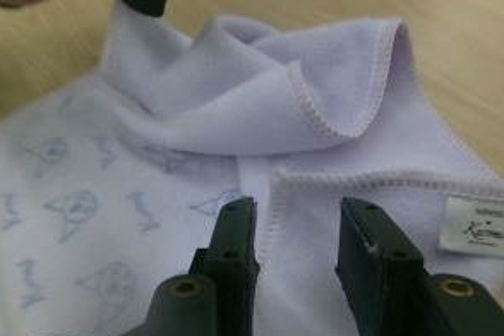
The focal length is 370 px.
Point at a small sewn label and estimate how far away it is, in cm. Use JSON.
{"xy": [487, 225], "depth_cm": 12.1}
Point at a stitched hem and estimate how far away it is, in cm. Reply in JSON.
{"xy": [280, 184], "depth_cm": 15.4}
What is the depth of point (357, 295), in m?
0.09
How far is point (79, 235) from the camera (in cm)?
17.6
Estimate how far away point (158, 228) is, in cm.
17.4
